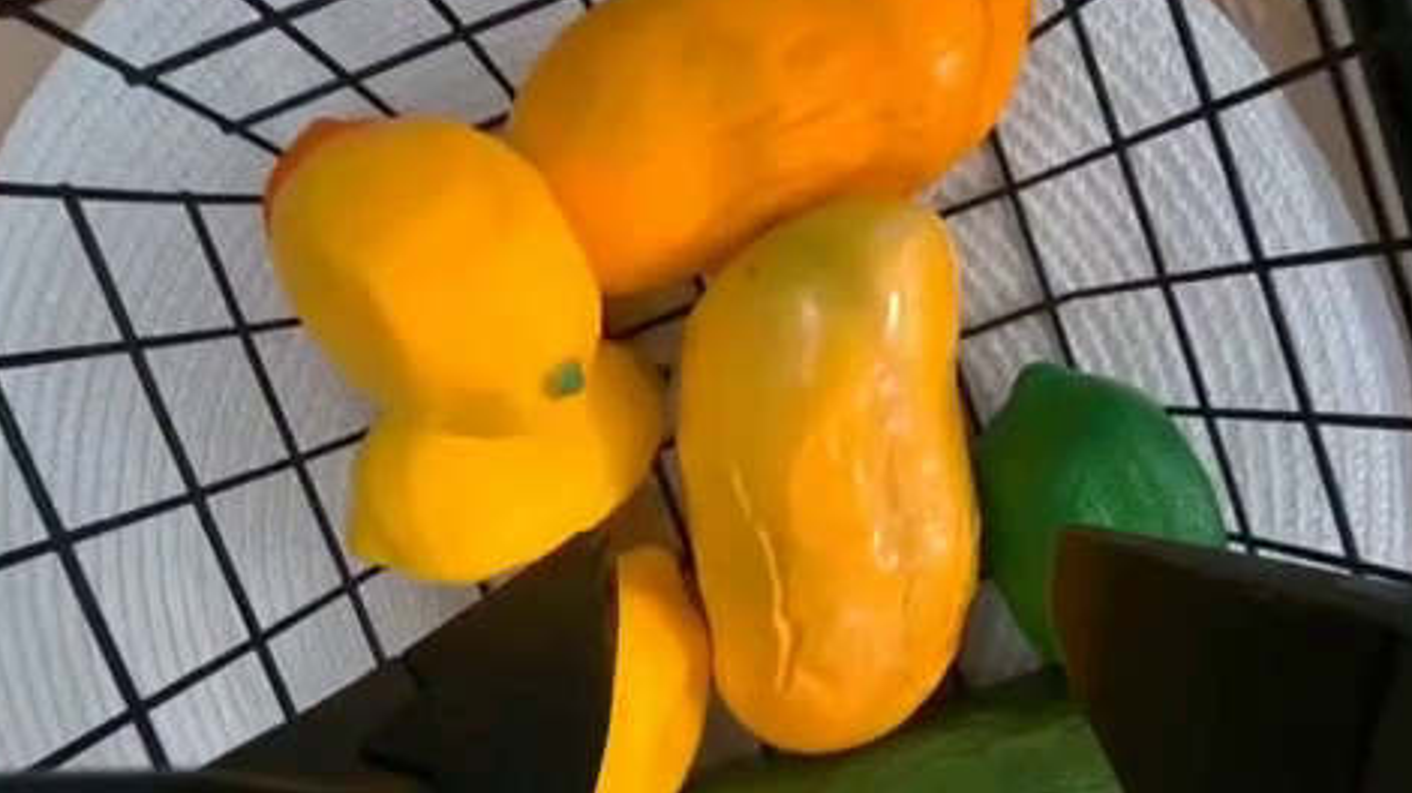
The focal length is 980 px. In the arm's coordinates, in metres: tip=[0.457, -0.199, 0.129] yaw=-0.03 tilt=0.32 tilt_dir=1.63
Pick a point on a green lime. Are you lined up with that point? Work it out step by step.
Green lime: at (1089, 473)
Going straight down, the gripper lands at: (818, 487)
Gap right in the image ≈ 0.054 m
Gap up in the image ≈ 0.001 m
Image right, in the arm's axes = (cos(yaw), sin(yaw)) = (cos(-0.03), sin(-0.03)) = (1.000, -0.030)
Image up, in the arm's axes = (-sin(yaw), cos(yaw)) = (0.030, 1.000)
Move = gap right × image right + gap up × image up = 0.054 × (1.000, -0.030) + 0.001 × (0.030, 1.000) = (0.054, -0.001) m
Target = tip + move = (0.457, -0.199) + (0.054, -0.001) = (0.511, -0.200) m
Distance to move = √(0.054² + (-0.001)²) = 0.054 m
Lined up (within 0.02 m)? 0.054 ≥ 0.02, so no
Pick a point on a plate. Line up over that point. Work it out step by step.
Plate: at (16, 647)
Going straight down, the gripper lands at: (818, 487)
Gap right in the image ≈ -0.203 m
Gap up in the image ≈ -0.051 m
Image right, in the arm's axes = (cos(yaw), sin(yaw)) = (cos(-0.03), sin(-0.03)) = (1.000, -0.030)
Image up, in the arm's axes = (-sin(yaw), cos(yaw)) = (0.030, 1.000)
Move = gap right × image right + gap up × image up = -0.203 × (1.000, -0.030) + (-0.051) × (0.030, 1.000) = (-0.205, -0.045) m
Target = tip + move = (0.457, -0.199) + (-0.205, -0.045) = (0.252, -0.244) m
Distance to move = √((-0.205)² + (-0.045)²) = 0.210 m
Lined up to begin with (within 0.02 m)? 0.210 ≥ 0.02, so no
